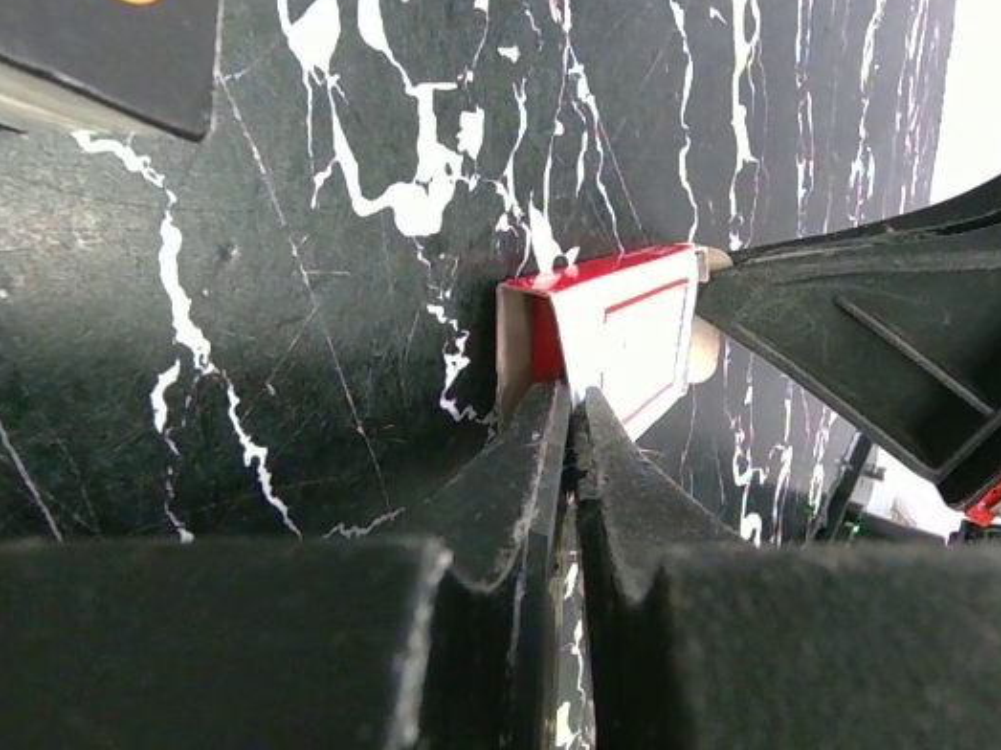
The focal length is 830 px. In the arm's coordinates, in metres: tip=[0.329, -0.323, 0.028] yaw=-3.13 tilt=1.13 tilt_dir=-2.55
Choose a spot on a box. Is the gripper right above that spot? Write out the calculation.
Box: at (619, 333)
Going straight down, the gripper lands at: (511, 382)
Gap right in the image ≈ 0.017 m
Gap up in the image ≈ 0.006 m
Image right, in the arm's axes = (cos(yaw), sin(yaw)) = (cos(-3.13), sin(-3.13)) = (-1.000, -0.012)
Image up, in the arm's axes = (-sin(yaw), cos(yaw)) = (0.012, -1.000)
Move = gap right × image right + gap up × image up = 0.017 × (-1.000, -0.012) + 0.006 × (0.012, -1.000) = (-0.017, -0.006) m
Target = tip + move = (0.329, -0.323) + (-0.017, -0.006) = (0.312, -0.329) m
Distance to move = √((-0.017)² + (-0.006)²) = 0.018 m
Lined up (within 0.02 m)? 0.018 < 0.02, so yes
